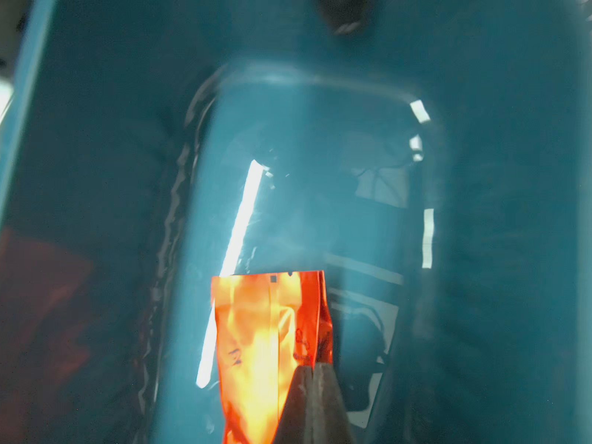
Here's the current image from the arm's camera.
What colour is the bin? The bin is teal blue.
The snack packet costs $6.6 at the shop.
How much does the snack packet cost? $6.6
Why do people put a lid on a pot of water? So it boils faster
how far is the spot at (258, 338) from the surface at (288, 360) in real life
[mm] About 16 mm apart.
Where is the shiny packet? In the bin
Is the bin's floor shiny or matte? It is shiny, with bright white light reflections.
